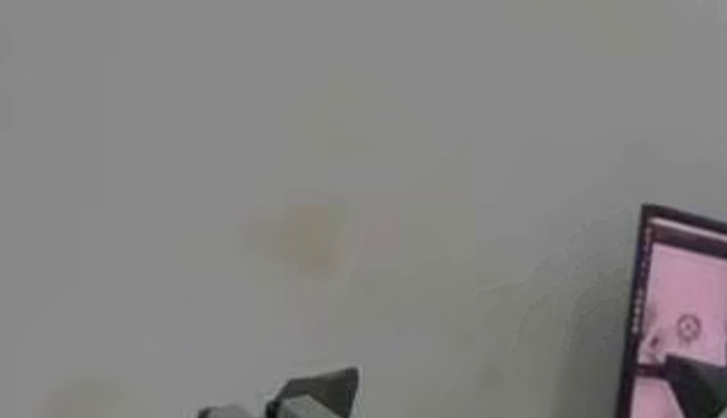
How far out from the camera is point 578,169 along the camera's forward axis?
788mm

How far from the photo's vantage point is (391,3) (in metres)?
0.74

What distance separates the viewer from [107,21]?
684 mm

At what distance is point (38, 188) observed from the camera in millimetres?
672

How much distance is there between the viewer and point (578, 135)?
0.79 meters

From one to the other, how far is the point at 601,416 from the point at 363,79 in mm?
438

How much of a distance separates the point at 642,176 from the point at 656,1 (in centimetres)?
19.8

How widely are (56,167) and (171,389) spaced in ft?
0.69

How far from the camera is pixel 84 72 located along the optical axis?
2.229ft

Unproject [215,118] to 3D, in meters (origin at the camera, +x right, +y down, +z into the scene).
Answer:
(-0.128, -0.080, 0.704)

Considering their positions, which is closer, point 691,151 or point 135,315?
point 135,315

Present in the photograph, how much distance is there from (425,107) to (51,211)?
0.34 metres

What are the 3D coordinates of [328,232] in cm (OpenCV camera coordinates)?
(-2.9, 2.2, 72.8)

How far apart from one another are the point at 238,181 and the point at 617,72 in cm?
41.5

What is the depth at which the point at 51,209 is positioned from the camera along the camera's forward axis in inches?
26.56

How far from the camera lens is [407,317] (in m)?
0.75

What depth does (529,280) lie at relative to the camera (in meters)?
0.78

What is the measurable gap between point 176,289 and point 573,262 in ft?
1.29

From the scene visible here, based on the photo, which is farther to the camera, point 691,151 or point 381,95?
point 691,151

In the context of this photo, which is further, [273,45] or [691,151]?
[691,151]

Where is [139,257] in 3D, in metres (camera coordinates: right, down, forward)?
(-0.188, 0.042, 0.690)
